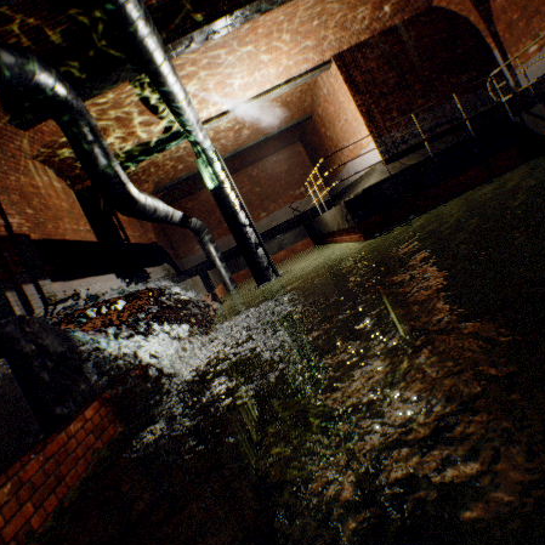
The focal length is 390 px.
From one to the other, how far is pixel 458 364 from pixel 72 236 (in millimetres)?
10483

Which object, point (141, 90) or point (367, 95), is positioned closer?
point (141, 90)

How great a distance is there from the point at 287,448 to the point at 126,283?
7122 millimetres

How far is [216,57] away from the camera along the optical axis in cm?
961

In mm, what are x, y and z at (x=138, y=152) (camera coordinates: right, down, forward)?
(-4340, -3915, 12341)

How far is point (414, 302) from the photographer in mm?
10563

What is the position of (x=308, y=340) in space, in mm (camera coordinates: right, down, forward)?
(1162, 2155, 12617)

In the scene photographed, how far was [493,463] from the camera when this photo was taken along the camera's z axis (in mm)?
7147

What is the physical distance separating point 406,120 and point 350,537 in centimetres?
1138

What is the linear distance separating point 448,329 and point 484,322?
95 cm

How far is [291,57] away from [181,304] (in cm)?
816

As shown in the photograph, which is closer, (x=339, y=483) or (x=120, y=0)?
(x=120, y=0)

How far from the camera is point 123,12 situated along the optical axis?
568cm

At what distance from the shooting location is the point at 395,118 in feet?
40.9

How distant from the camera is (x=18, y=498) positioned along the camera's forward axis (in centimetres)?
266

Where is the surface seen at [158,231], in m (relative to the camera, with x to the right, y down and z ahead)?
(-6.02, -2.20, 20.27)

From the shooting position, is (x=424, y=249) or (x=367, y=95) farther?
(x=367, y=95)

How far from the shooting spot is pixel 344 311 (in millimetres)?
18592

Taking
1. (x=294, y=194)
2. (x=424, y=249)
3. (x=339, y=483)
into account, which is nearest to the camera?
(x=339, y=483)

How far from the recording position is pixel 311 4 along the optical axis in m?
9.21

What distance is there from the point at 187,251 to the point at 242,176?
5405mm

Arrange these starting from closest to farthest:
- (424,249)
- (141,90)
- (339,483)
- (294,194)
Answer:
(339,483) → (141,90) → (424,249) → (294,194)

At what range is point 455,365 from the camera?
9666mm
